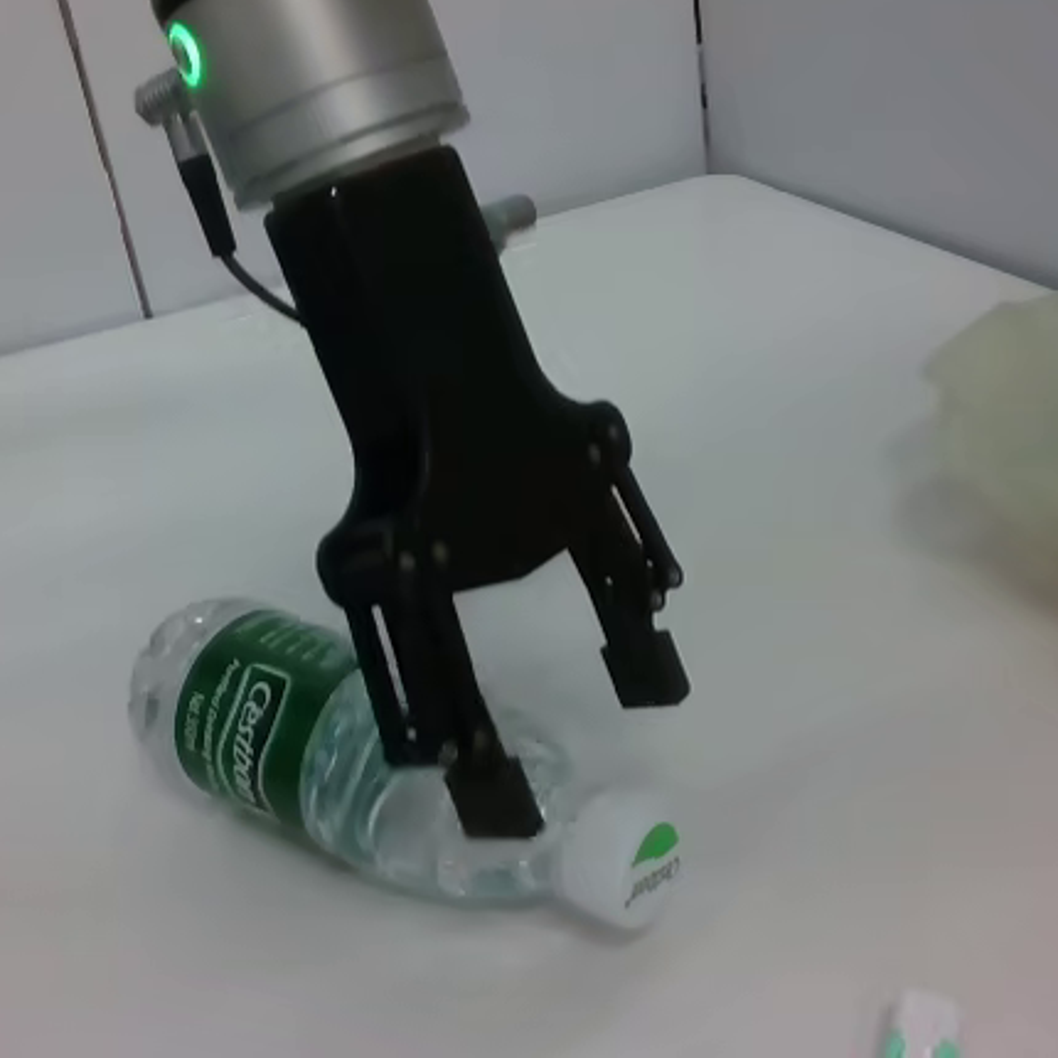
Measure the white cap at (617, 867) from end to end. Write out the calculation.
Real size ~ 3.5 cm
Edge pixels: (601, 922), (641, 790)
Size in the image = sqrt((641 - 601)**2 + (922 - 790)**2) = 138 px
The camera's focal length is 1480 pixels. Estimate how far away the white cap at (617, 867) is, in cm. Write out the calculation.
Distance = focal length * real size / size in the image = 1480 * 3.5 / 138 = 37.5 cm
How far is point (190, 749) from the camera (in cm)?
43.7
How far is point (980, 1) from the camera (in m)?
0.753
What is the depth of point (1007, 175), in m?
0.773
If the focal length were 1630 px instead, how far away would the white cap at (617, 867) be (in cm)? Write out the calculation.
Distance = focal length * real size / size in the image = 1630 * 3.5 / 138 = 41.3 cm
